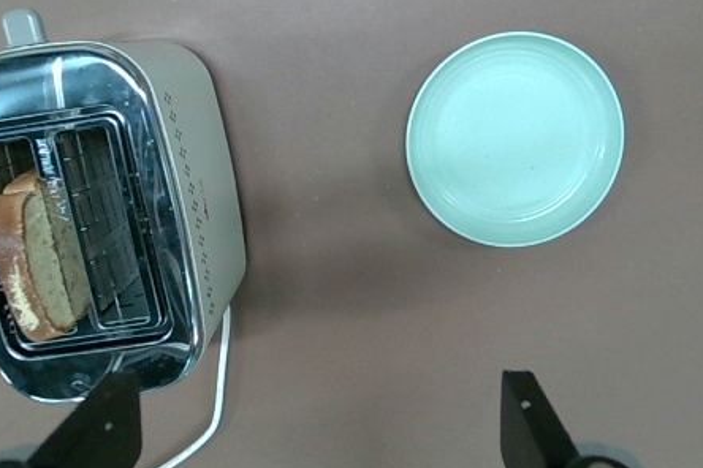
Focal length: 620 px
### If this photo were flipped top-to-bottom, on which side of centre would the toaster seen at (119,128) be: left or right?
Left

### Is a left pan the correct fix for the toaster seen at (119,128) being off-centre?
Yes

